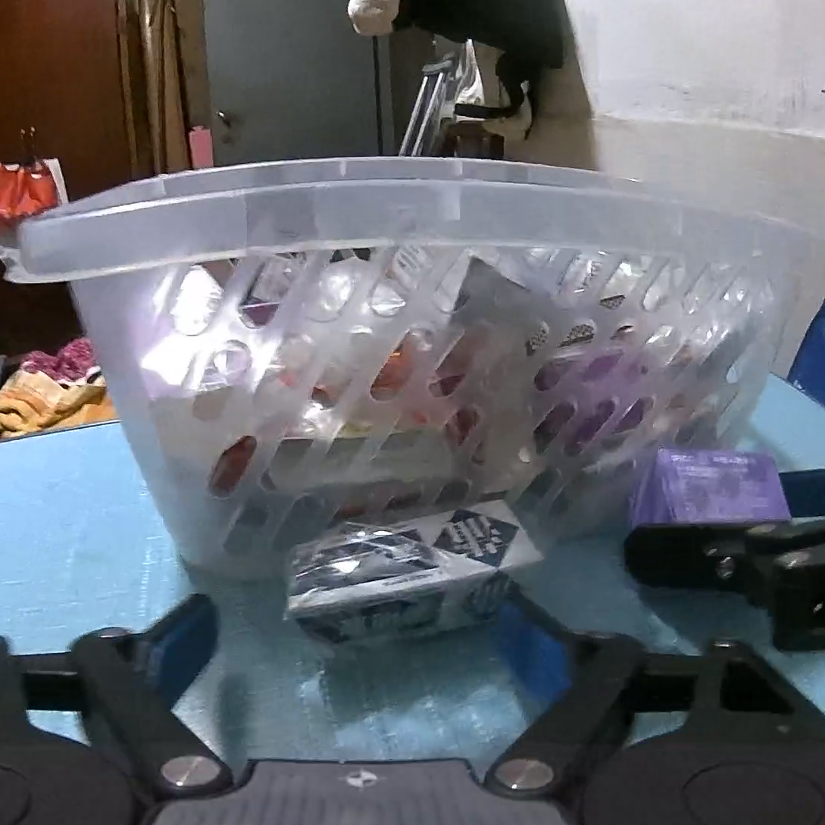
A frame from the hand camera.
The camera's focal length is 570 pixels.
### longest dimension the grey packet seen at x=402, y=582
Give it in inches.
approximately 2.8 inches

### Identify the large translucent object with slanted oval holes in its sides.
It is a plastic basket.

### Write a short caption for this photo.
Robot gripper facing a filled plastic basket

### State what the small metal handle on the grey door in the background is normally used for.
Opening and closing the door

